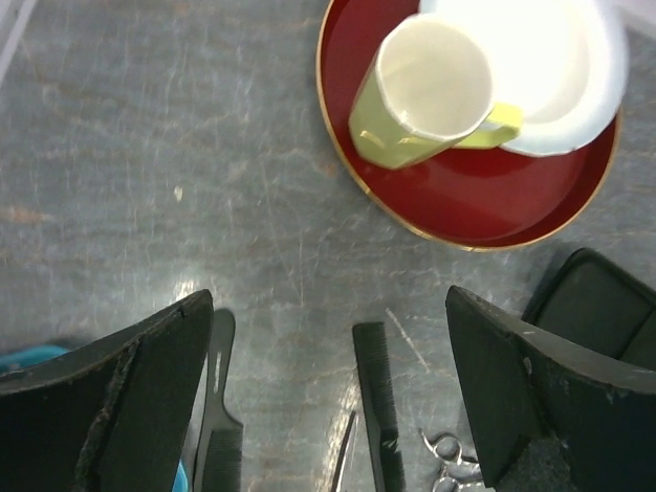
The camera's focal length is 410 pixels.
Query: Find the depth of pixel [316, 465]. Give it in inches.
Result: 13.4
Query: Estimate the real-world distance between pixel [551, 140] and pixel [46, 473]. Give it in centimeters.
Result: 39.9
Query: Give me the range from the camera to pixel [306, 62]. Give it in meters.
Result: 0.364
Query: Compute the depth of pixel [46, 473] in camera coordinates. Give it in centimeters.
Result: 6.7
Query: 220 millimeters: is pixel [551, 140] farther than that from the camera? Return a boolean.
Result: true
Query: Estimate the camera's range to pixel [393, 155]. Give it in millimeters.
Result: 304
